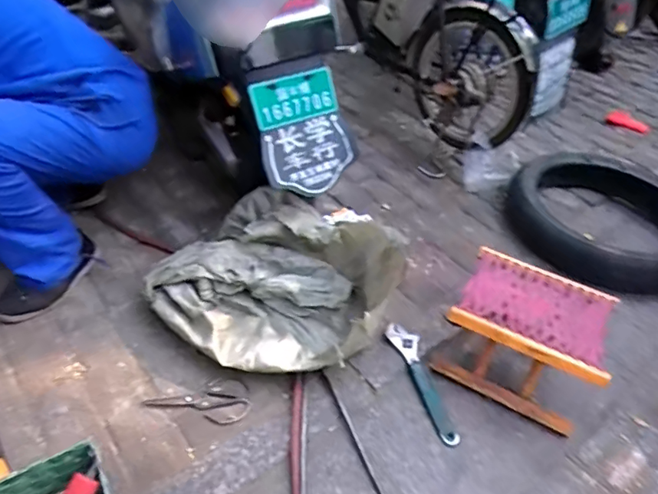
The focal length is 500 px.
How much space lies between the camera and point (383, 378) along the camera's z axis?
1061 millimetres

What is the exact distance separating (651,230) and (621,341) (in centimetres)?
69.1

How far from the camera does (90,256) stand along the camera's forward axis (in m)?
1.20

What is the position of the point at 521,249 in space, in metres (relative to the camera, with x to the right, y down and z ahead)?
(0.565, 0.008, 1.458)

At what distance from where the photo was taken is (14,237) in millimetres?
1000

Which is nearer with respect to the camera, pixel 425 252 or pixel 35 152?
pixel 35 152

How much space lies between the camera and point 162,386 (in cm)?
99.4

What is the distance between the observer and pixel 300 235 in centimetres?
108.2

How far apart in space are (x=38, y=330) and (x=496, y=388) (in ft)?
3.24

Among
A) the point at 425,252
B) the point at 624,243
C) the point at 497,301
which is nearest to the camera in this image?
the point at 497,301

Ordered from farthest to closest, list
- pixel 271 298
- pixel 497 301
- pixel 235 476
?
pixel 271 298 → pixel 497 301 → pixel 235 476

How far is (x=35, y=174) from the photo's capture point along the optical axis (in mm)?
996

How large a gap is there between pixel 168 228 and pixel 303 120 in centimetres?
50.5

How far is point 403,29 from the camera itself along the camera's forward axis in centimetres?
168.1

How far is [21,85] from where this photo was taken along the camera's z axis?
965 mm

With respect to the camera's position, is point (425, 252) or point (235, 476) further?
point (425, 252)

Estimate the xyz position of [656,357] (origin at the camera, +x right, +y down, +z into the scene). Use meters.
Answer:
(0.762, 0.258, 1.160)

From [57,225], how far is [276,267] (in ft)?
1.58

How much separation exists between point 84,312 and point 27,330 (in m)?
0.12

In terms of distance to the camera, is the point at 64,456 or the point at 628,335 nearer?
the point at 64,456

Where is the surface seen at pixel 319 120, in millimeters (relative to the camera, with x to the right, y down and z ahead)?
(-21, -285, 1117)

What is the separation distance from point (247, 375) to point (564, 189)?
4.184 ft

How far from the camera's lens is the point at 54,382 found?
1004 mm
